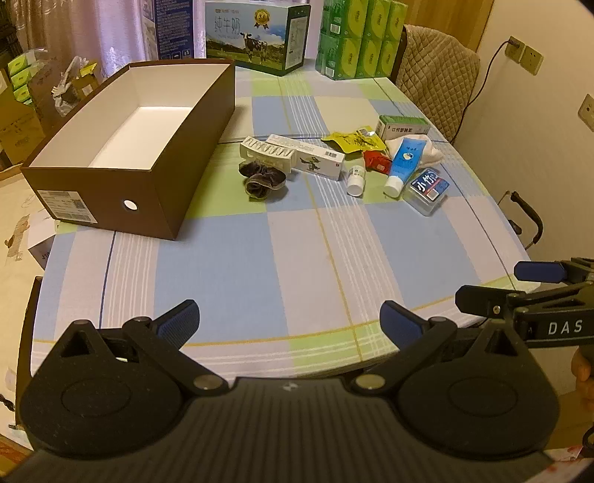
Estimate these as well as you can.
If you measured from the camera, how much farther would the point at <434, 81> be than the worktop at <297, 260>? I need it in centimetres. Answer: About 48.0 centimetres.
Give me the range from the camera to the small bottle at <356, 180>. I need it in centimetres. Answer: The depth is 40.1 centimetres.
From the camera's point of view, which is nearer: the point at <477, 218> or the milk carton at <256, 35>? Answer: That's the point at <477, 218>.
